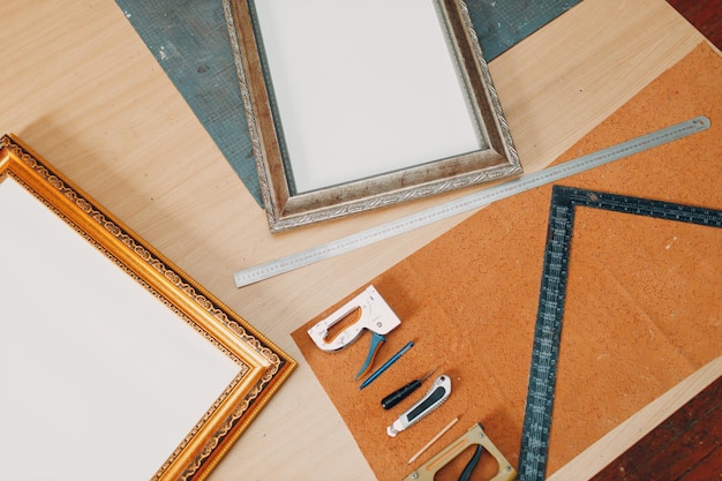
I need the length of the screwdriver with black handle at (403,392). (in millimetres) 126 millimetres
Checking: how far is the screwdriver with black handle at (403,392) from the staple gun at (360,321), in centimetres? 16.2 centimetres
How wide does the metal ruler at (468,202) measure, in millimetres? 30 millimetres
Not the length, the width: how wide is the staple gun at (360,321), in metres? 0.128 metres
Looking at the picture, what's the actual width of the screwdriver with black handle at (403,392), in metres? 0.023 metres
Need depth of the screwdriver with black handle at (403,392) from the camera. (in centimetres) 161.3 centimetres
